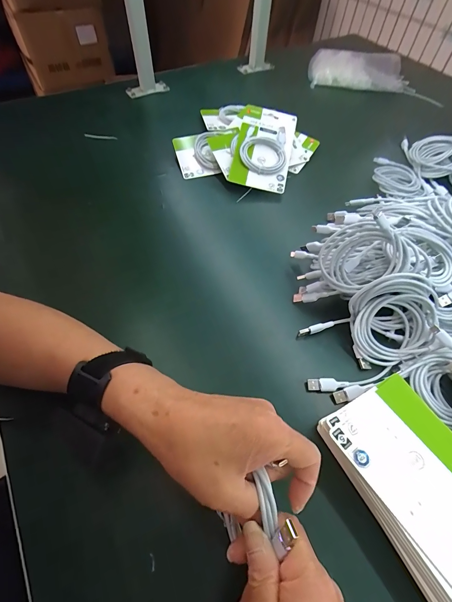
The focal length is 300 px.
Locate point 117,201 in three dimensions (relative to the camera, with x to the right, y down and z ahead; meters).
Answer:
(-0.203, -0.186, 0.556)

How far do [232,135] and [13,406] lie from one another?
519 mm

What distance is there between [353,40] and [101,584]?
1.001 metres

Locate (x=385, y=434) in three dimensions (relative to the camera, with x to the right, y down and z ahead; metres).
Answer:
(0.149, 0.125, 0.279)

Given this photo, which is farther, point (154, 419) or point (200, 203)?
point (200, 203)

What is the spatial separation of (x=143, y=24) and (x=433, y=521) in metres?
0.768

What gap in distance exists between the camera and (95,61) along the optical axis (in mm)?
1418

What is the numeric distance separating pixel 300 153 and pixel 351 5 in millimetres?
1051

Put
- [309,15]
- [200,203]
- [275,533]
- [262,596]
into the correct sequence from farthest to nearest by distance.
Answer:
[309,15]
[200,203]
[275,533]
[262,596]

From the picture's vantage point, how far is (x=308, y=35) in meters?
1.296

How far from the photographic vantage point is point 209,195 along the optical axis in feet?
1.714

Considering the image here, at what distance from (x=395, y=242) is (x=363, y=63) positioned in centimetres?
62.4

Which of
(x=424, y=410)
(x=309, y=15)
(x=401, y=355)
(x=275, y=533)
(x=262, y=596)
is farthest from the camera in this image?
(x=309, y=15)

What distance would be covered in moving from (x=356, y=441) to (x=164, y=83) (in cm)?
81.9

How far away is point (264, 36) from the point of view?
67.0 cm

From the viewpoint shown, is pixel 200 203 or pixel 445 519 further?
pixel 200 203

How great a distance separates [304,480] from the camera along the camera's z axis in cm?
22.8

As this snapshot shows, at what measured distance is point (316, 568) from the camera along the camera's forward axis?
196 mm

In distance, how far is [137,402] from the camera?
233 mm

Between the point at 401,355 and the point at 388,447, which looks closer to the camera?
the point at 388,447

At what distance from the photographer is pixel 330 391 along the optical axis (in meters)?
0.336

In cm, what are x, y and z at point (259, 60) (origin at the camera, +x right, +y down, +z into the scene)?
(8.0, -57.3, 70.9)

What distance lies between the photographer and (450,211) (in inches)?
14.55
